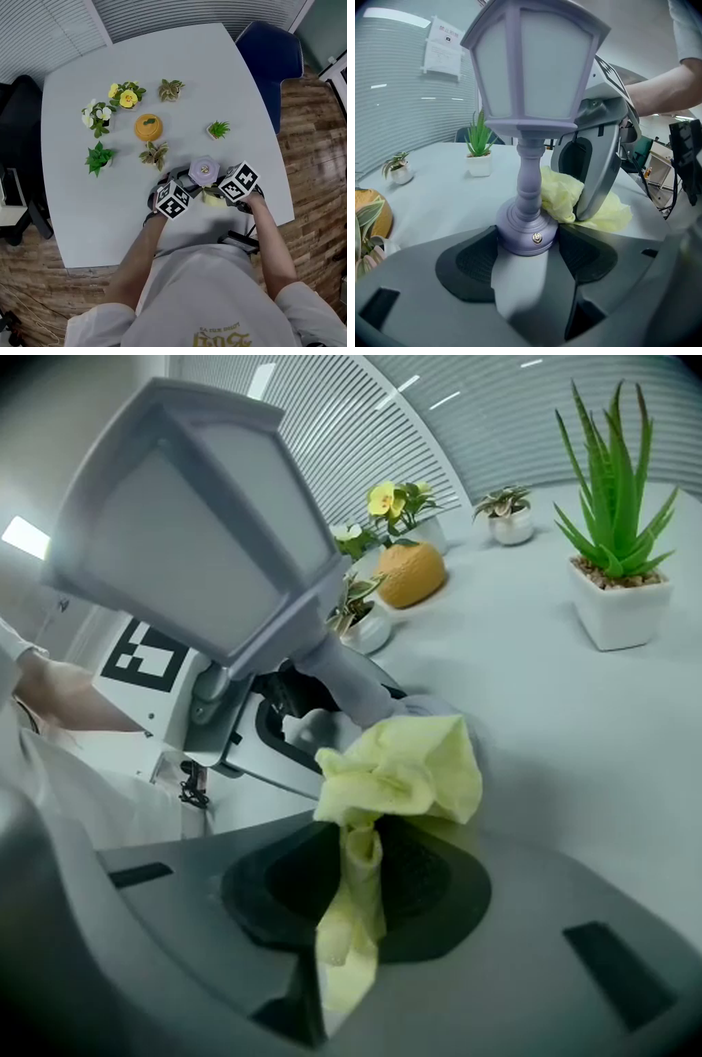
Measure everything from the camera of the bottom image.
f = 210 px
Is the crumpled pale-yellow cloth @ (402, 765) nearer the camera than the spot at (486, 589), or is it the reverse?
crumpled pale-yellow cloth @ (402, 765)
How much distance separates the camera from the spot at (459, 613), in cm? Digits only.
18.4
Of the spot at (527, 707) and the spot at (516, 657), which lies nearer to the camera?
spot at (527, 707)
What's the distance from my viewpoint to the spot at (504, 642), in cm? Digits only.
13.3
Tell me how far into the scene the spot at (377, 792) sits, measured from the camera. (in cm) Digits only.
6.6
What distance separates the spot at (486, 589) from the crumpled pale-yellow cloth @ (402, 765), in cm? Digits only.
21.9
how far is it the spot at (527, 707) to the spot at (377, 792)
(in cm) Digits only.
10.4
